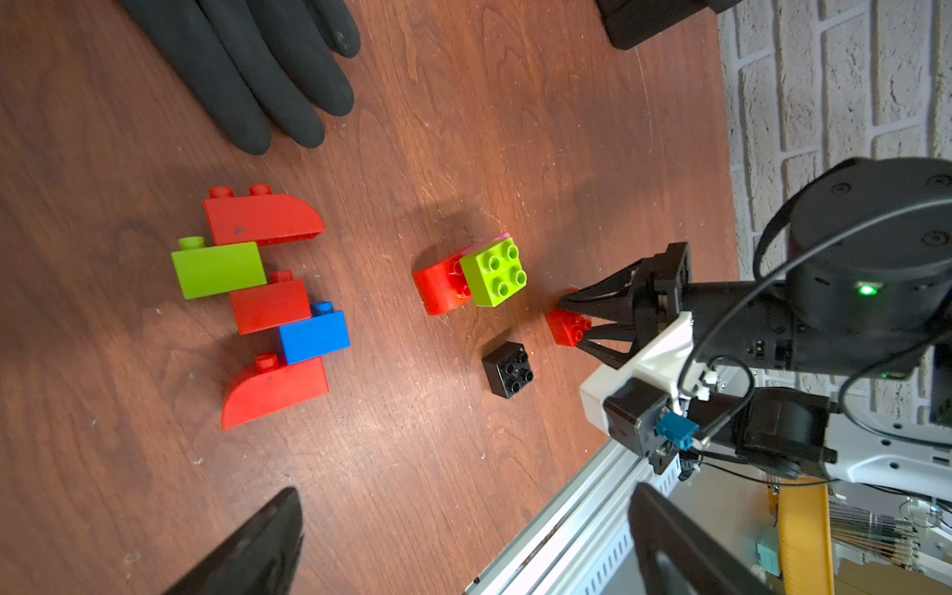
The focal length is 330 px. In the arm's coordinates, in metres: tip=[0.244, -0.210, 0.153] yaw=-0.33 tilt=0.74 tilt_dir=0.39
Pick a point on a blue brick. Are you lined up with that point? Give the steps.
Blue brick: pixel (312, 337)
Spot straight below the gripper: (343, 388)
Error right in the image ≈ -0.023 m
Error up in the image ≈ 0.034 m
Image right, in the arm's axes = (cos(yaw), sin(yaw)) = (cos(-0.33), sin(-0.33)) = (0.946, -0.324)
Image up, in the arm's axes = (-sin(yaw), cos(yaw)) = (0.324, 0.946)
Move = error right × image right + error up × image up = -0.023 × (0.946, -0.324) + 0.034 × (0.324, 0.946) = (-0.011, 0.040) m
Target = tip + move = (0.244, -0.210) + (-0.011, 0.040) = (0.233, -0.170) m
Length of the move = √((-0.011)² + 0.040²) = 0.041 m
Lined up (within 0.02 m)? 0.041 ≥ 0.02, so no
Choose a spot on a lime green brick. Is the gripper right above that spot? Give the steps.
Lime green brick: pixel (216, 269)
Spot straight below the gripper: (343, 388)
Error right in the image ≈ -0.063 m
Error up in the image ≈ 0.065 m
Image right, in the arm's axes = (cos(yaw), sin(yaw)) = (cos(-0.33), sin(-0.33)) = (0.946, -0.324)
Image up, in the arm's axes = (-sin(yaw), cos(yaw)) = (0.324, 0.946)
Move = error right × image right + error up × image up = -0.063 × (0.946, -0.324) + 0.065 × (0.324, 0.946) = (-0.039, 0.082) m
Target = tip + move = (0.244, -0.210) + (-0.039, 0.082) = (0.205, -0.128) m
Length of the move = √((-0.039)² + 0.082²) = 0.091 m
Lined up (within 0.02 m)? 0.091 ≥ 0.02, so no
